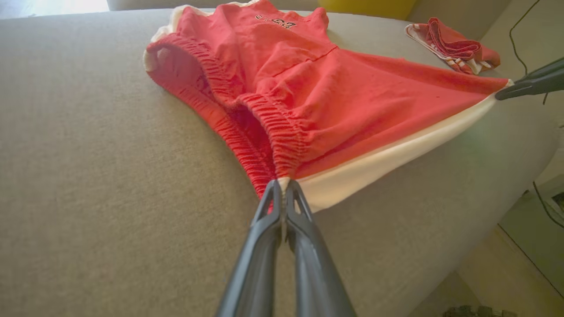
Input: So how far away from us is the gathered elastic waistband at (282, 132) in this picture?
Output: Approx. 12.1 centimetres.
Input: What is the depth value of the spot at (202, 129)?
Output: Approx. 17.9 centimetres.
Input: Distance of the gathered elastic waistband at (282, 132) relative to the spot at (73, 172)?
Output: Approx. 14.2 centimetres.
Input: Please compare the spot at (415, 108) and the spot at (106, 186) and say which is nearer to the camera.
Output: The spot at (106, 186).
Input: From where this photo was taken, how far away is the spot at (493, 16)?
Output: Approx. 72.0 centimetres.
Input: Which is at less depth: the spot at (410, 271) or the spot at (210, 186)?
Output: The spot at (210, 186).
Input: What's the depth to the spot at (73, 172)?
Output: Approx. 13.8 centimetres.
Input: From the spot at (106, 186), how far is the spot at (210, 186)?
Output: Approx. 6.6 centimetres.
